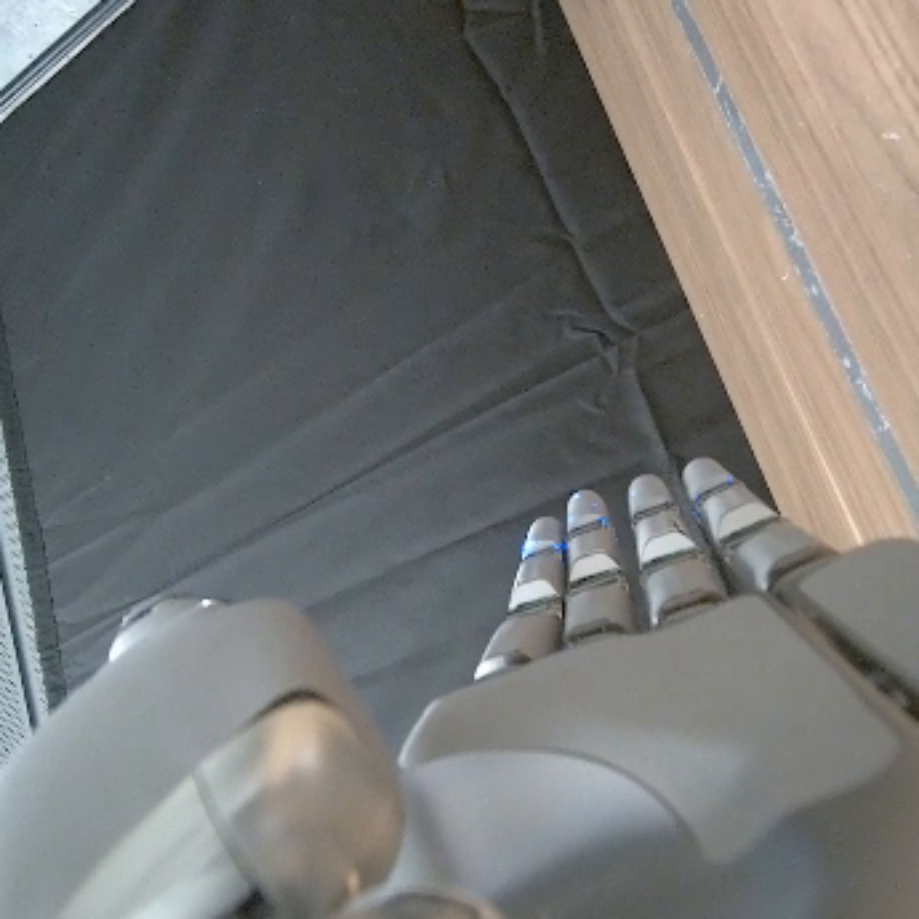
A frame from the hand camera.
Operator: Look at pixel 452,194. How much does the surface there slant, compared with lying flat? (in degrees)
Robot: 88
